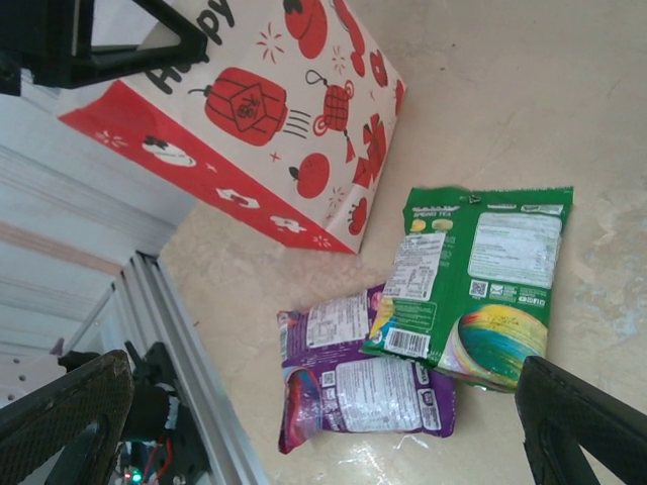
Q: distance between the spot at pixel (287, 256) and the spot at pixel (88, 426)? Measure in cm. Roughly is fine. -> I get 39 cm.
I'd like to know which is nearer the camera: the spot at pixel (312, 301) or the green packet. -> The green packet sits closer.
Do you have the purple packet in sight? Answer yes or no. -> yes
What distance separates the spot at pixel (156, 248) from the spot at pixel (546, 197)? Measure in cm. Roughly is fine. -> Roughly 63 cm.
